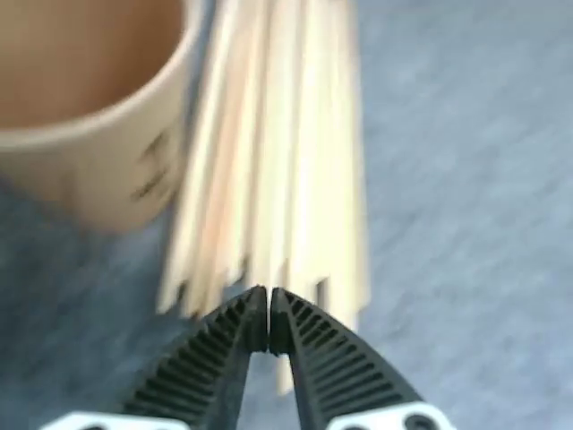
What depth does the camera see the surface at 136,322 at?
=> 5.6 inches
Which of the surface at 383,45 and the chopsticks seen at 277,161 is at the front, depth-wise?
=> The chopsticks seen at 277,161
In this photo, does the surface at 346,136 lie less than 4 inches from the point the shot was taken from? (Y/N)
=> N
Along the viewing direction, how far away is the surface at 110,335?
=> 5.4 inches
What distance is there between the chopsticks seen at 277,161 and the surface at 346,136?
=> 1.4 inches
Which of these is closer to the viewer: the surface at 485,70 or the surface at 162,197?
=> The surface at 162,197
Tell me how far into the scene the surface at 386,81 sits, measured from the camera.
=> 7.7 inches
